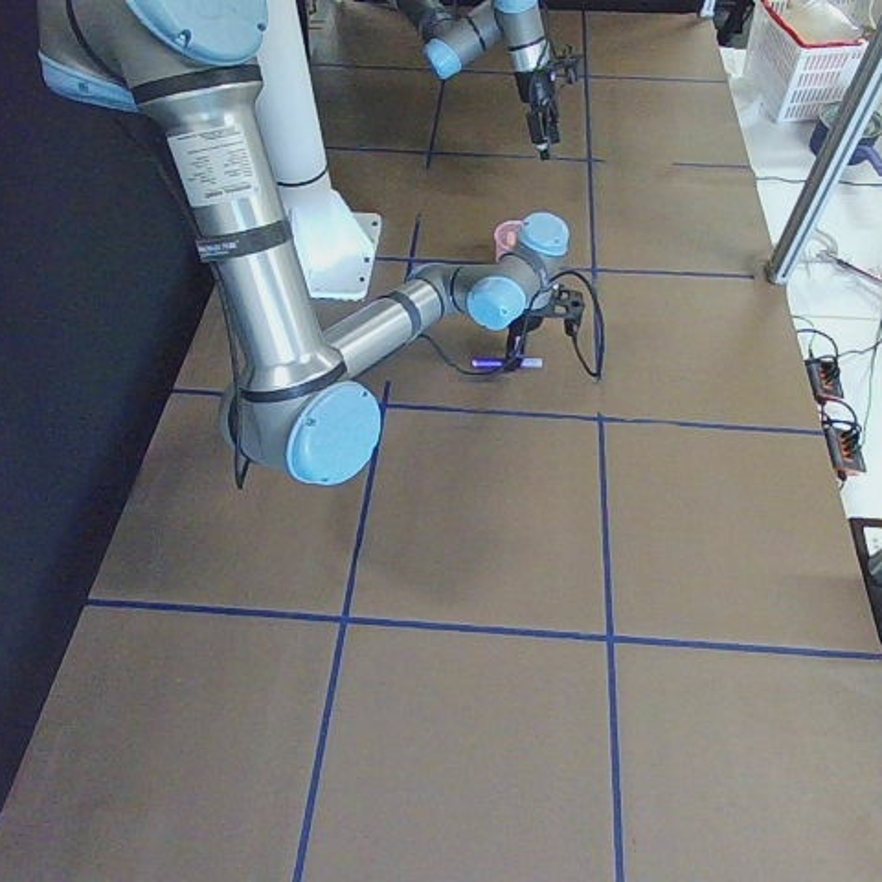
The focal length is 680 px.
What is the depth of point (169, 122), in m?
0.602
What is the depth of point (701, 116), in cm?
181.0
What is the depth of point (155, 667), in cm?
98.2
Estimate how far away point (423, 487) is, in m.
1.153
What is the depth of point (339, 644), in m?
1.002
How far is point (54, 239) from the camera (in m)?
1.013
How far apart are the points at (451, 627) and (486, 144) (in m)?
1.254
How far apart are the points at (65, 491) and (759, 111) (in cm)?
202.0
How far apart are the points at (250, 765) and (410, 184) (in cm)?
128.0
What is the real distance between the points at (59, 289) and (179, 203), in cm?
50.8
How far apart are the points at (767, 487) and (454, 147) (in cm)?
113.3
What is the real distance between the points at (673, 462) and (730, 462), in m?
0.100
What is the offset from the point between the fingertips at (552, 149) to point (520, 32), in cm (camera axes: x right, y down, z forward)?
-7.9, -15.2, -17.0
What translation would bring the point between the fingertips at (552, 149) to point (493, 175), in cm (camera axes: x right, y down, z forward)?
-12.0, -2.4, 20.9
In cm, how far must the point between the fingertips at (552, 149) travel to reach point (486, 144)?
33.5
